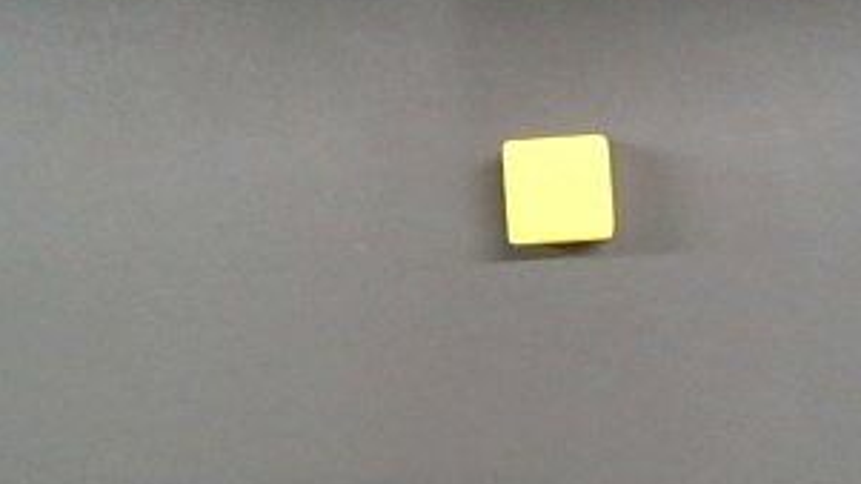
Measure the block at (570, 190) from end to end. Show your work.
Real size ≈ 5.4 cm
Edges: (503, 195), (617, 188)
Apparent size = √((617 - 503)² + (195 - 188)²) = 114 px
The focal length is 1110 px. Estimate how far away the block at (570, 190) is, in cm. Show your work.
Depth = focal length · real size / apparent size = 1110 · 5.4 / 114 = 52.6 cm
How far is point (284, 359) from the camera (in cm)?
58.4
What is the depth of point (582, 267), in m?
0.573
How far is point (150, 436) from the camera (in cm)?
59.0
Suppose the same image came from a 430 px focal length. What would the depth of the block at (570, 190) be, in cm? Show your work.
Depth = focal length · real size / apparent size = 430 · 5.4 / 114 = 20.4 cm
